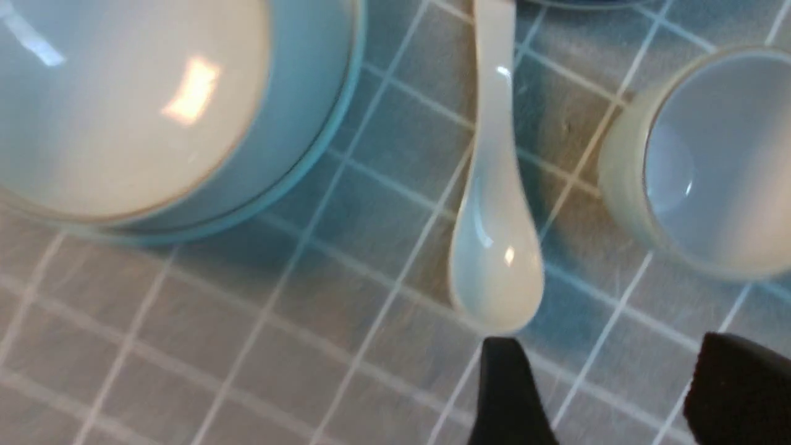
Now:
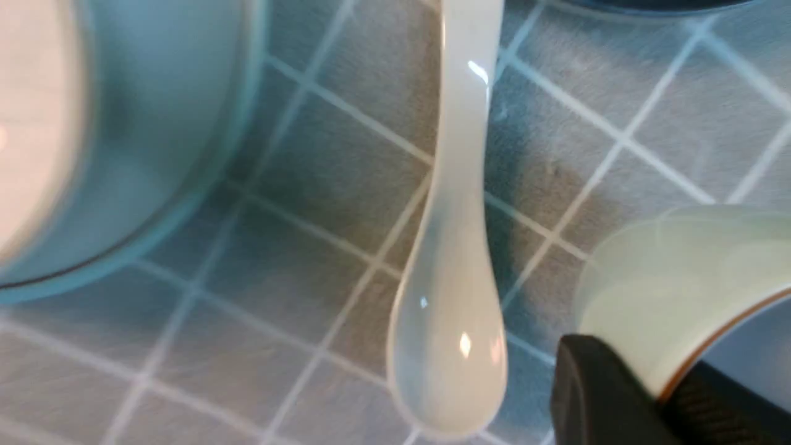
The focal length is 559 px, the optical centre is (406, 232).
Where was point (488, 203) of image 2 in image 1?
[520, 156]
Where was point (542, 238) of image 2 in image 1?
[565, 181]
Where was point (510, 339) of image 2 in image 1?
[548, 266]
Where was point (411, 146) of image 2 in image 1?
[459, 118]
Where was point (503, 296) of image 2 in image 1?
[539, 229]
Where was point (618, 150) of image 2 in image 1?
[613, 108]
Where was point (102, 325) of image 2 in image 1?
[237, 268]
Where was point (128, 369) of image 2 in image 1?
[254, 305]
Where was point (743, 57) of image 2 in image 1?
[696, 34]
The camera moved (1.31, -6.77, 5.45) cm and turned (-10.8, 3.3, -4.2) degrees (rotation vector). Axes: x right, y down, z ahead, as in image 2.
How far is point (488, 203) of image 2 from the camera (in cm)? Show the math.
Match in image 1: (520, 156)
Lens distortion: small
Corrected for the turn = (520, 156) rotated by (10.8, -3.3, 4.2) degrees = (500, 54)
Shift in y = 54 − 203 = -149 px
Pixels from centre = 54 − 232 = -178 px
Depth = (focal length × move down − pixels from centre × move ahead) ÷ shift = (559 × (-6.77) − (-178) × 5.45) ÷ (-149) = (-3784.43 − (-970.1)) ÷ (-149) = -2814.33 ÷ (-149) = 18.9 cm
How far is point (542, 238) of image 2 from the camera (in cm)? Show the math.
Match in image 1: (565, 181)
Lens distortion: small
Corrected for the turn = (565, 181) rotated by (10.8, -3.3, 4.2) degrees = (543, 84)
Shift in y = 84 − 238 = -154 px
Pixels from centre = 84 − 232 = -148 px
Depth = (focal length × move down − pixels from centre × move ahead) ÷ shift = (559 × (-6.77) − (-148) × 5.45) ÷ (-154) = (-3784.43 − (-806.6)) ÷ (-154) = -2977.83 ÷ (-154) = 19.3 cm
